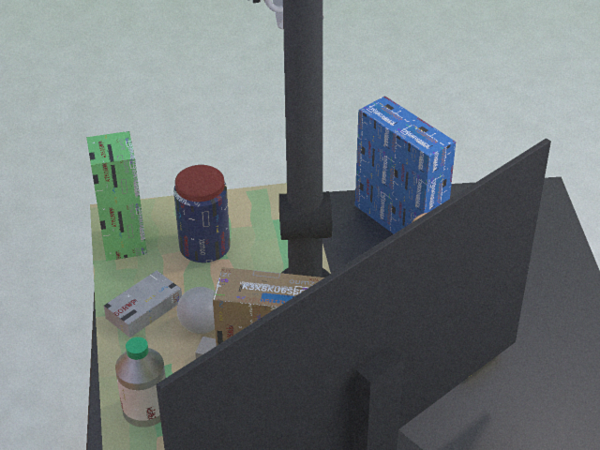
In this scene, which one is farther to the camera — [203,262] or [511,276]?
[203,262]

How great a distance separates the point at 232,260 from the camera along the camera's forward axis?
1900 mm

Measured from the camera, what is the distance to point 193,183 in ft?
5.960

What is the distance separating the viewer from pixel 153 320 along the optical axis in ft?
5.890

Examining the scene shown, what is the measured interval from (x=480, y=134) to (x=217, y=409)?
8.578 feet

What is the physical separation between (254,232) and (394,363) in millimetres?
630

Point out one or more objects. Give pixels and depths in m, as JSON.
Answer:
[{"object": "jar", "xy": [202, 213], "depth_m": 1.815}]

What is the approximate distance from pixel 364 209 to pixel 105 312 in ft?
1.570

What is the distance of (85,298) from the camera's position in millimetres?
3155

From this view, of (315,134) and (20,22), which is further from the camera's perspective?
(20,22)

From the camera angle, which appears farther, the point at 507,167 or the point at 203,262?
the point at 203,262

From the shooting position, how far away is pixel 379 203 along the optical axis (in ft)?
6.364

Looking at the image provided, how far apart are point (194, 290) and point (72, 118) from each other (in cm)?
213.2

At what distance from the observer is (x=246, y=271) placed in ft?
5.160

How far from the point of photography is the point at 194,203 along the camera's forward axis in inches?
71.12

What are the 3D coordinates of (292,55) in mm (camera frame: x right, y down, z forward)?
(-11, -224, 1542)

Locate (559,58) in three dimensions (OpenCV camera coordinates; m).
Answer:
(0.889, -0.571, 4.001)

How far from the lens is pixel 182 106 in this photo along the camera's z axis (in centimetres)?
380.3
